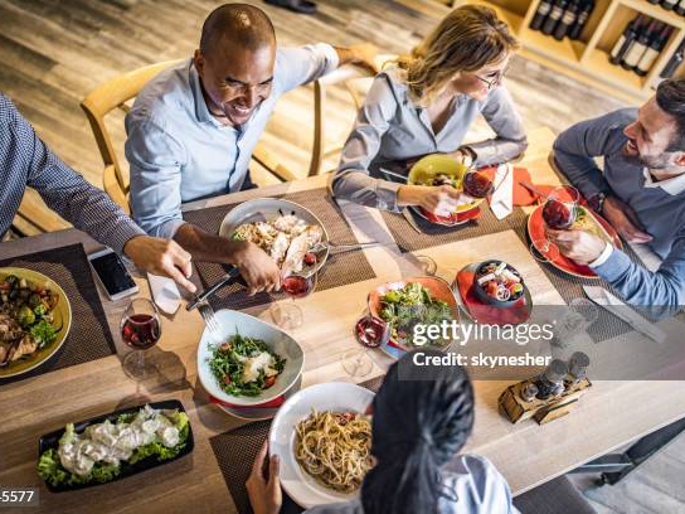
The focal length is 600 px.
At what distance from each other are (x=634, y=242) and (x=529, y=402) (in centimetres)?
87

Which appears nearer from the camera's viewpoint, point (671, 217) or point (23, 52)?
point (671, 217)

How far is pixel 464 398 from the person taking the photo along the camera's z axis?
1.04m

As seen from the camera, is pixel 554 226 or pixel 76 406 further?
pixel 554 226

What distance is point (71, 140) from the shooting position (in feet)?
10.7

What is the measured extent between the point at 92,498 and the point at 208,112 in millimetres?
1098

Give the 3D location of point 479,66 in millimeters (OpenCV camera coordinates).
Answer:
(446, -623, 1974)

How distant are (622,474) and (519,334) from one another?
1.15m

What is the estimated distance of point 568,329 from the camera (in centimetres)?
179

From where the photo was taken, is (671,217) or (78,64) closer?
(671,217)

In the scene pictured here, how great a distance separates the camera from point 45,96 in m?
3.42

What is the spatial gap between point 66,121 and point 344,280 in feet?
7.73

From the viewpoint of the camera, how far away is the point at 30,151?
1.71 m

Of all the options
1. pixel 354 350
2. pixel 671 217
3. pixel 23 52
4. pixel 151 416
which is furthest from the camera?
pixel 23 52

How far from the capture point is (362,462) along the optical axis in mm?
1423

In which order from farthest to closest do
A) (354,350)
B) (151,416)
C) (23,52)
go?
(23,52), (354,350), (151,416)

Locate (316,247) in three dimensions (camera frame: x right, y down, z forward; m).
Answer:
(-0.08, -0.03, 1.78)

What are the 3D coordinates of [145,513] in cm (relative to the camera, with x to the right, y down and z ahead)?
(-44, 57, 132)

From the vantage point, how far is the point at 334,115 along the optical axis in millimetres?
3726

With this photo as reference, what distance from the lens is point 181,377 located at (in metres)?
1.52

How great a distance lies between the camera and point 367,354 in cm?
165

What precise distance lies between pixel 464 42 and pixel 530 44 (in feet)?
8.54

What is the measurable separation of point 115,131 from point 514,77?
8.73 ft
